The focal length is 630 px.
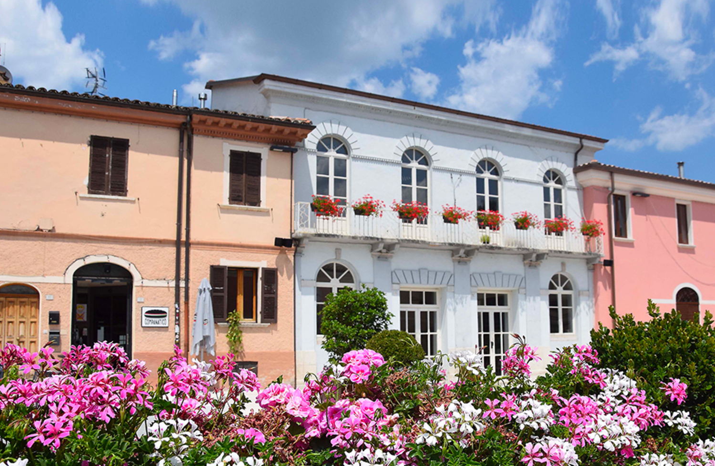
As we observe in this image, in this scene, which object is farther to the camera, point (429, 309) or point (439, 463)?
point (429, 309)

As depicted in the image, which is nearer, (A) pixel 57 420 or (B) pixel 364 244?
(A) pixel 57 420

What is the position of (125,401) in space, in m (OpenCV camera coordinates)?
(-1.11, 0.81, 3.07)

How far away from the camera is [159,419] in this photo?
3.19 metres

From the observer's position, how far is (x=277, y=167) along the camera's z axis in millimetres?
16172

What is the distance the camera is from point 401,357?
490 inches

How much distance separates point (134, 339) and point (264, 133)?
5800 millimetres

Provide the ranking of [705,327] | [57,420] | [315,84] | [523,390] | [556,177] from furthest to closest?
[556,177] > [315,84] > [705,327] > [523,390] > [57,420]

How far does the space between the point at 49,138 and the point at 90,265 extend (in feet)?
9.54

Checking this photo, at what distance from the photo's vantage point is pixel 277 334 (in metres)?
15.7

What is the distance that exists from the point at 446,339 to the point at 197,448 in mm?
15559

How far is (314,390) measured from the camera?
376 centimetres

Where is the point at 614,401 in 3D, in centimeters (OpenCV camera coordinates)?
(177, 116, 424)

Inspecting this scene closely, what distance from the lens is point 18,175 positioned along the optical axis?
1391cm

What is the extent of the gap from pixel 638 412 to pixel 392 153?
1455cm

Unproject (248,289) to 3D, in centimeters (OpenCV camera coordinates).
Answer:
(-268, 139, 1564)

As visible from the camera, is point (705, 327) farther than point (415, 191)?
No

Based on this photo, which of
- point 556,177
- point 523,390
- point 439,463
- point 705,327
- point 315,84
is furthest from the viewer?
point 556,177

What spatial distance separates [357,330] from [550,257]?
8.40 m

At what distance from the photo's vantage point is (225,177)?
15.6 metres

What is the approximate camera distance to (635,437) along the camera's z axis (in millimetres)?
3906

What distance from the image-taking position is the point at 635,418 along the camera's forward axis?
4.09m

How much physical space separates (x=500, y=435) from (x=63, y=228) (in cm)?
1288
